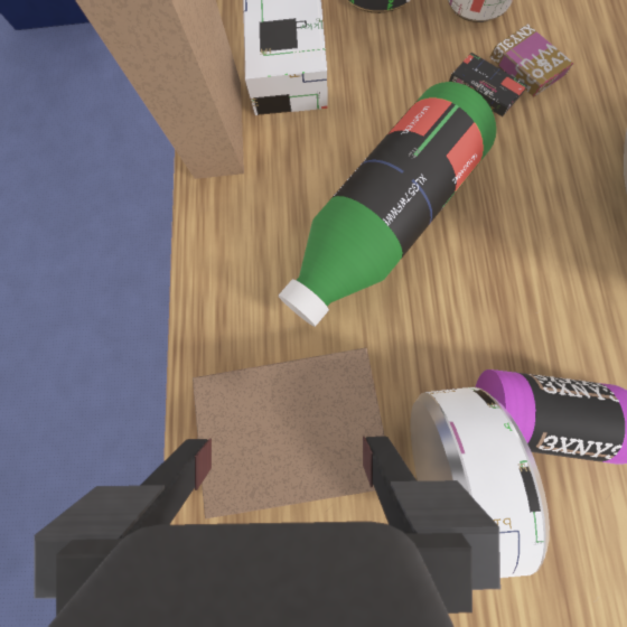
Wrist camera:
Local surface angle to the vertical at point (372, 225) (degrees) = 75
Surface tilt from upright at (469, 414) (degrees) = 41
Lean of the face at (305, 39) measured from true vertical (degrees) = 90
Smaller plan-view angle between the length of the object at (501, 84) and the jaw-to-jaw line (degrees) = 42
